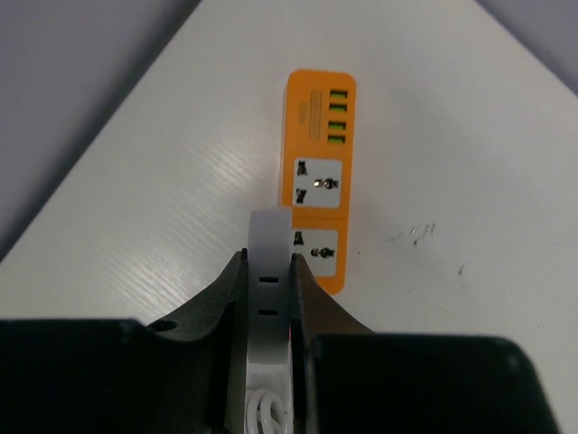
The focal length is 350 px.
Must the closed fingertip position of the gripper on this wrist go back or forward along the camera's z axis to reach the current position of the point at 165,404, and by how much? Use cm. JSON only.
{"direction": "back", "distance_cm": 10.2}

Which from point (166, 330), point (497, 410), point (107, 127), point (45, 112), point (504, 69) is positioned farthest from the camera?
point (504, 69)

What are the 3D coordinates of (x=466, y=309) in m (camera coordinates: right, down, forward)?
(0.152, 0.077, 0.298)

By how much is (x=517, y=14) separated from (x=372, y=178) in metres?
0.17

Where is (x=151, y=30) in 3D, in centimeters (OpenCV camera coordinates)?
(-10.0, -13.9, 25.7)

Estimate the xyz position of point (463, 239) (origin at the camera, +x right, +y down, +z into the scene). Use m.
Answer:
(0.147, 0.017, 0.293)

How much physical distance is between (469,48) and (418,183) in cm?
11.6

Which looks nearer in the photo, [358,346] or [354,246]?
[358,346]

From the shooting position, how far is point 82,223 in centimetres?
26.6

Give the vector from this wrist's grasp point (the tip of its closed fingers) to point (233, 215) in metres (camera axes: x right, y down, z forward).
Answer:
(-0.036, -0.021, 0.126)

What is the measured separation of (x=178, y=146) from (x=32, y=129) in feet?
0.31

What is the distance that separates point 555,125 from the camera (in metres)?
0.29

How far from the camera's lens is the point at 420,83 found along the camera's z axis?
280 millimetres

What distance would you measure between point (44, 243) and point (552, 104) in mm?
420

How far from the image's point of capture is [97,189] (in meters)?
0.27

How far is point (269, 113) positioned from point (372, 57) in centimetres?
9.2

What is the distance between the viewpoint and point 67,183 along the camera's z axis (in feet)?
0.86

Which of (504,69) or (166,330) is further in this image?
(504,69)

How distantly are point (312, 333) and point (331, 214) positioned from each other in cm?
18.3

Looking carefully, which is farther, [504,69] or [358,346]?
[504,69]

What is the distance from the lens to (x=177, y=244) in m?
0.27

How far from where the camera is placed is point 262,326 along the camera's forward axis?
0.13 m

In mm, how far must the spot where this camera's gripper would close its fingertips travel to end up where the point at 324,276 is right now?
111

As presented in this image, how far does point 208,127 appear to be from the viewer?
0.27 metres

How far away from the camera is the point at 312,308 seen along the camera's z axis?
0.289ft

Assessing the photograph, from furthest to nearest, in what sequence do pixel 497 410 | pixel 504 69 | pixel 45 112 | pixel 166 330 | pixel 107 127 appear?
pixel 504 69
pixel 107 127
pixel 45 112
pixel 166 330
pixel 497 410

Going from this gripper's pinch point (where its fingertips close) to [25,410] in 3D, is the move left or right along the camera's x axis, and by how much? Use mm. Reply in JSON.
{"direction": "left", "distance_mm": 16}
